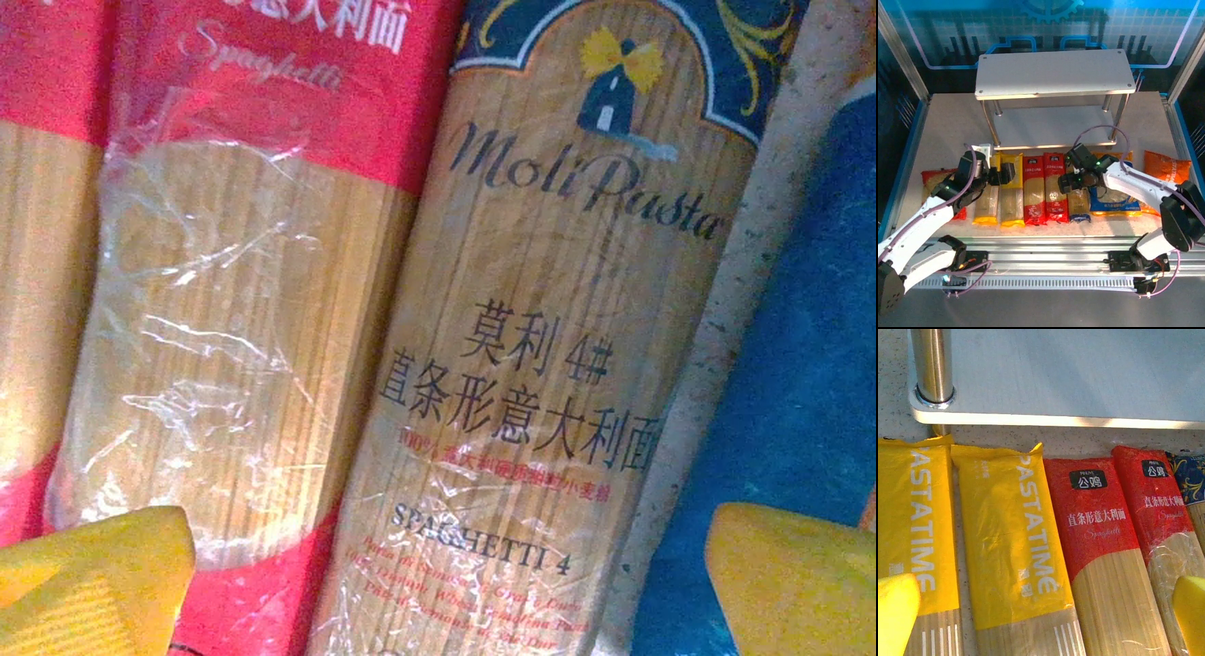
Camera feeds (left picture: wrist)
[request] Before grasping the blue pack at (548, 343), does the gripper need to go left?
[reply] No.
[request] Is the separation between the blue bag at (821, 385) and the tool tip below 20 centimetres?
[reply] Yes.
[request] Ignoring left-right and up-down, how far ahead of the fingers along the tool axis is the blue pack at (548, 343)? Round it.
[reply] Looking down the gripper's axis, the fingertips are behind the blue pack at (548, 343) by 4 centimetres.
